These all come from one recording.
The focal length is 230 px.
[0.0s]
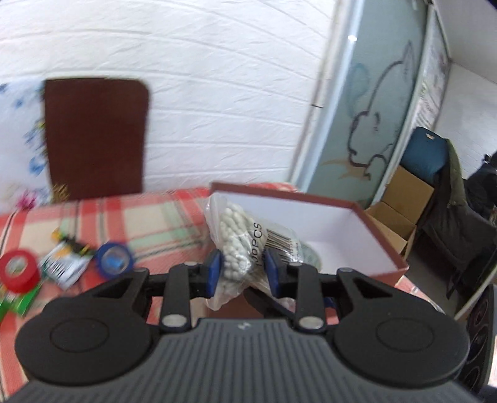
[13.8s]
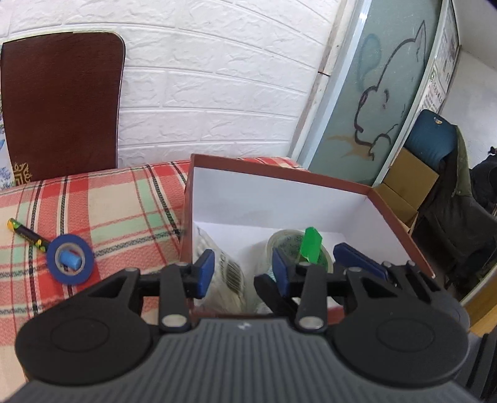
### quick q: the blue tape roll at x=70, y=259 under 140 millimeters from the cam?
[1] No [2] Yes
1

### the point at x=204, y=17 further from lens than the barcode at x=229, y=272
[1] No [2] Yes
2

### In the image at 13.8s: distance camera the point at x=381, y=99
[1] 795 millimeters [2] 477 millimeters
1

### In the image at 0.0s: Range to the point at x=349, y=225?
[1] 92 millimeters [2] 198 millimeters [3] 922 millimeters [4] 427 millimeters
4

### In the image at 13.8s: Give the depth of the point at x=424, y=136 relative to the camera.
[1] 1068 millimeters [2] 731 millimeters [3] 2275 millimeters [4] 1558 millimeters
1

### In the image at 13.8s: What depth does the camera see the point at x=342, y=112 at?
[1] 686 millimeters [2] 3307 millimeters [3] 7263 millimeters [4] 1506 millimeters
1

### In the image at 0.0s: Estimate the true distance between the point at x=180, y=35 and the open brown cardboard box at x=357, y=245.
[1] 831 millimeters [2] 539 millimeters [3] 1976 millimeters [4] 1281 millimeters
2

